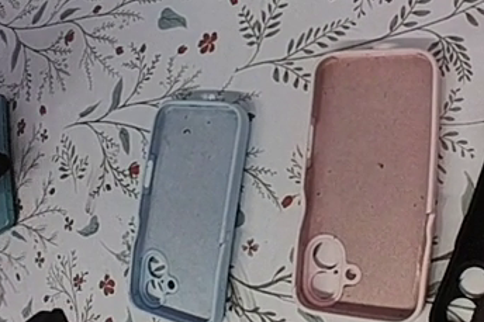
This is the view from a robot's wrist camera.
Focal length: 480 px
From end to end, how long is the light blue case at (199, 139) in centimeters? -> 15.2 centimetres
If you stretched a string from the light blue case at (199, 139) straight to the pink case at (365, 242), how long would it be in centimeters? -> 13.2 centimetres
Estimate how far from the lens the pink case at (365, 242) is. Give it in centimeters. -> 25.0 centimetres
